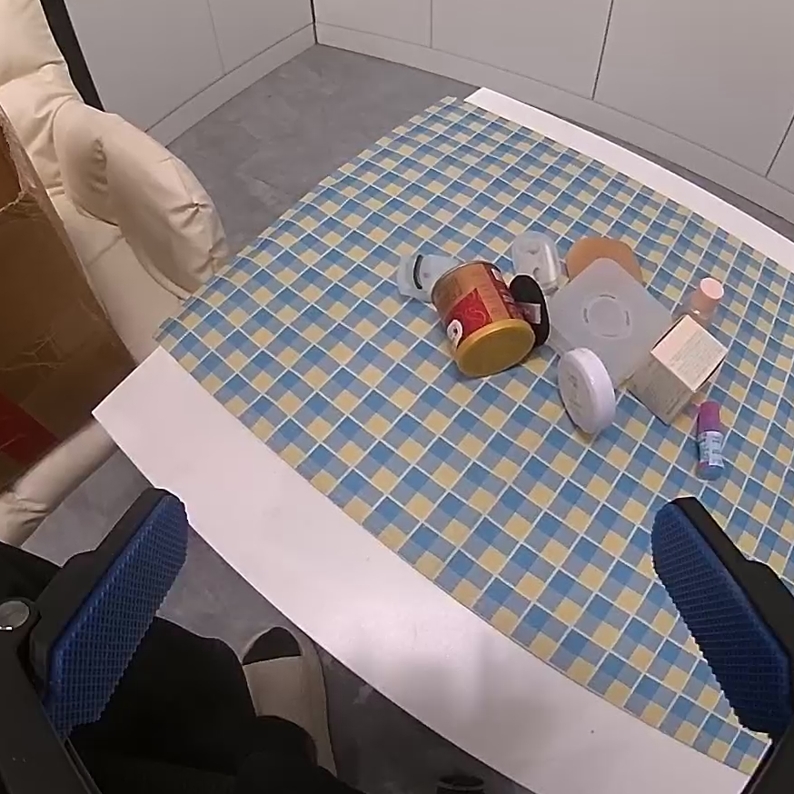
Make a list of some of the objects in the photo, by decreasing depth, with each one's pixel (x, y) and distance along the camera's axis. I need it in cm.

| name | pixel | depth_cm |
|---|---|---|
| beige slipper | [283, 673] | 59.3 |
| orange round lid | [583, 252] | 44.8 |
| clear plastic container | [533, 254] | 44.7 |
| clear plastic container | [417, 273] | 43.2 |
| clear plastic container | [603, 310] | 38.9 |
| black round object | [523, 288] | 38.6 |
| red canister | [488, 333] | 35.5 |
| purple bottle | [709, 432] | 35.1 |
| beige box | [685, 360] | 34.4 |
| white round container | [587, 391] | 33.5 |

